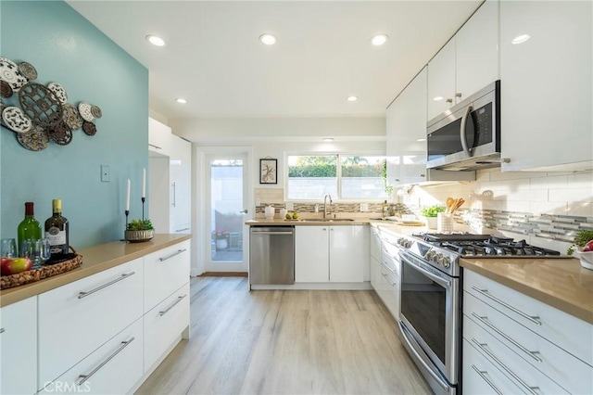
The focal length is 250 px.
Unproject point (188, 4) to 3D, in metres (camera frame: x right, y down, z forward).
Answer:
(-0.66, -1.18, 1.54)

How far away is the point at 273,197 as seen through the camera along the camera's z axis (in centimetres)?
406

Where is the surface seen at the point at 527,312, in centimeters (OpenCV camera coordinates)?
(87, 44, 95)

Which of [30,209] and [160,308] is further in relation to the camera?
[160,308]

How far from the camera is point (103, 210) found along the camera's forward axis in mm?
1827

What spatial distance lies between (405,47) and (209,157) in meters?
3.24

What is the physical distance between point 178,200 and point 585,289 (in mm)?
3750

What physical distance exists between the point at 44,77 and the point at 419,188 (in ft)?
11.6

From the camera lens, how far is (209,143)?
405cm

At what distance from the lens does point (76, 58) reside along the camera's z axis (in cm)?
163

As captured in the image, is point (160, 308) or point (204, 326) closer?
point (160, 308)

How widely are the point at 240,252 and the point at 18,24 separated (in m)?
3.49

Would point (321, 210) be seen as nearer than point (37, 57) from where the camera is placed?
No

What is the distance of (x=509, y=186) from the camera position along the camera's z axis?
179 cm

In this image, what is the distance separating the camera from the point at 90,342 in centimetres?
118

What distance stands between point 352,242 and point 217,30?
2.76m

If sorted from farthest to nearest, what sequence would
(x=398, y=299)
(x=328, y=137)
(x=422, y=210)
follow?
1. (x=328, y=137)
2. (x=422, y=210)
3. (x=398, y=299)

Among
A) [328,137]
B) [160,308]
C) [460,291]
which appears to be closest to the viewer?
[460,291]

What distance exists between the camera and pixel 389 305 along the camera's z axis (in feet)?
8.52

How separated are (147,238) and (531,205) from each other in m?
2.63

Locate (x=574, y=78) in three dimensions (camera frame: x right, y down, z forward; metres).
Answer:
(1.11, -0.48, 1.00)

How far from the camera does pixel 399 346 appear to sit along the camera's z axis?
2.09 meters

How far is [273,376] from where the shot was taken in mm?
1729
